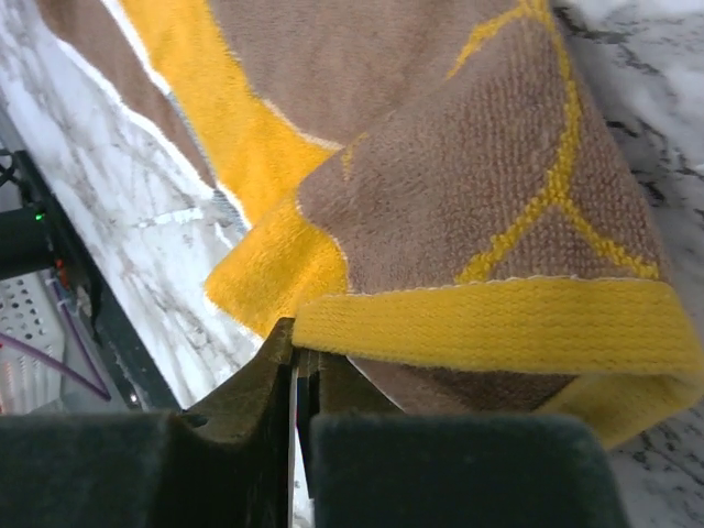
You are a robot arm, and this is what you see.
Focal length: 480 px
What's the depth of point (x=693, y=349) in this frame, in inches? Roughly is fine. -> Roughly 3in.
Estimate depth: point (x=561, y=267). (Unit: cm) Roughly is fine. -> Roughly 9cm.
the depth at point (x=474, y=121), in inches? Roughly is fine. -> Roughly 4in.
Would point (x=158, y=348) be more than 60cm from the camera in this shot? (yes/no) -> No.
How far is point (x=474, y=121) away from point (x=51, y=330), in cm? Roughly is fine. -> Roughly 64cm.
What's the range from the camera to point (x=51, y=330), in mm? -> Roughly 575mm.
